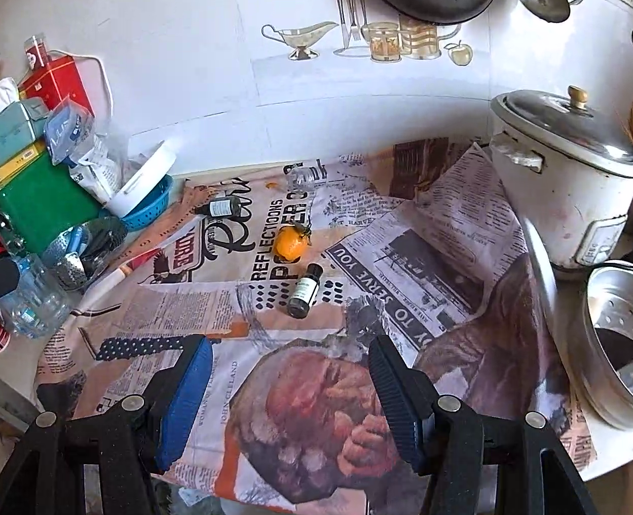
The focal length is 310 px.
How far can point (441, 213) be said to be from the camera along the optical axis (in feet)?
1.39

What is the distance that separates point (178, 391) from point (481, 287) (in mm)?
365

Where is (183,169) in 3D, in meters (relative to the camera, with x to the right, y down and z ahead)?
(-0.297, -0.201, 0.636)

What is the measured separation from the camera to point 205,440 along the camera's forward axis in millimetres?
267

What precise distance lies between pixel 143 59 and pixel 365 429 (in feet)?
2.34

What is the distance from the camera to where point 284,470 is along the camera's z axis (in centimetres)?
24.2

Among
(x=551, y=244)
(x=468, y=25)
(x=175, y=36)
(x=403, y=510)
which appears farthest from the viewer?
(x=175, y=36)

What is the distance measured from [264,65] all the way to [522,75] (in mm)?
482

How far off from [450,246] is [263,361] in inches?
11.44

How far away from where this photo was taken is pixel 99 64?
0.45 metres

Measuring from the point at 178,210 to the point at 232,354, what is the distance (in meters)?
0.37

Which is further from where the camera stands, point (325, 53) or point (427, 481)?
point (325, 53)

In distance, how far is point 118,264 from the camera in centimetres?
45.0

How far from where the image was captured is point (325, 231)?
0.49 metres

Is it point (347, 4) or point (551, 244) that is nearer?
point (551, 244)

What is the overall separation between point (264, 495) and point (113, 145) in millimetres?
659

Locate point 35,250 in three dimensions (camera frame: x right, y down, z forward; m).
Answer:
(-0.532, -0.016, 0.408)

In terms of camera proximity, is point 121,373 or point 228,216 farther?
point 228,216

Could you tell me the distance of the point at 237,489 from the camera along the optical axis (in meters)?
0.23

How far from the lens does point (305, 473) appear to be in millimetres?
238

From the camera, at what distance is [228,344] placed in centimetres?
35.6

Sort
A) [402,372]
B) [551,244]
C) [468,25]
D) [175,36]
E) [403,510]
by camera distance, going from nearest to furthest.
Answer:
[402,372]
[403,510]
[551,244]
[468,25]
[175,36]

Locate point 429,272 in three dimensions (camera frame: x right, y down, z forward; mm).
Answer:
(154, 19, 403)
